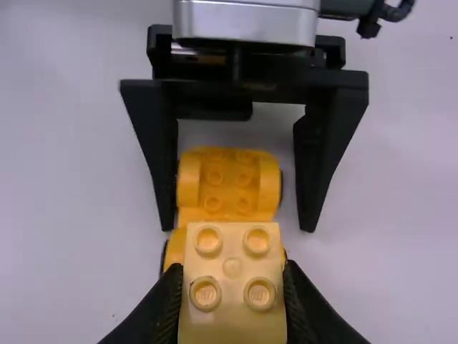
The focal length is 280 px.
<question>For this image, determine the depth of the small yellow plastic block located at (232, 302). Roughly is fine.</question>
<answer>around 3 inches</answer>
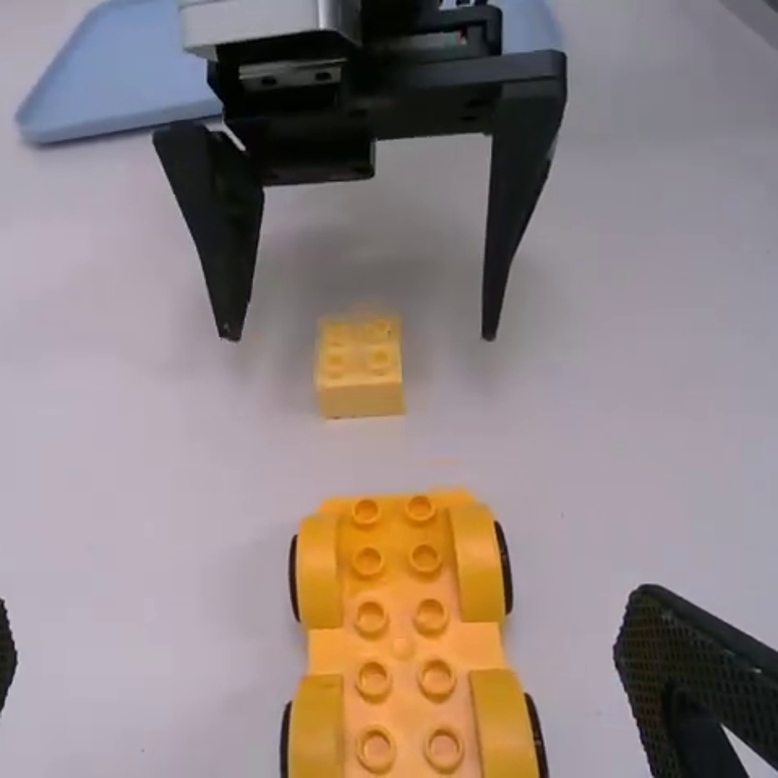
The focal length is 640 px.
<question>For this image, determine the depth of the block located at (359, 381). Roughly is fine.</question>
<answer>around 9 inches</answer>
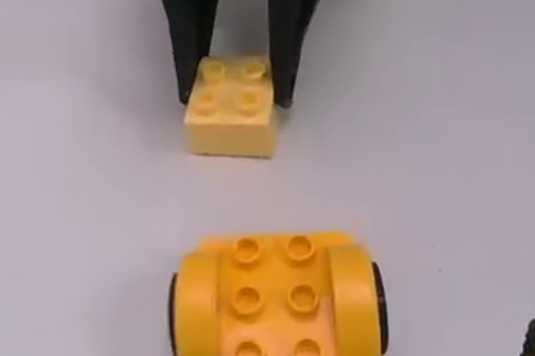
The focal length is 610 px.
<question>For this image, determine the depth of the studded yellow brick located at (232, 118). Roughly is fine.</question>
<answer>around 9 inches</answer>
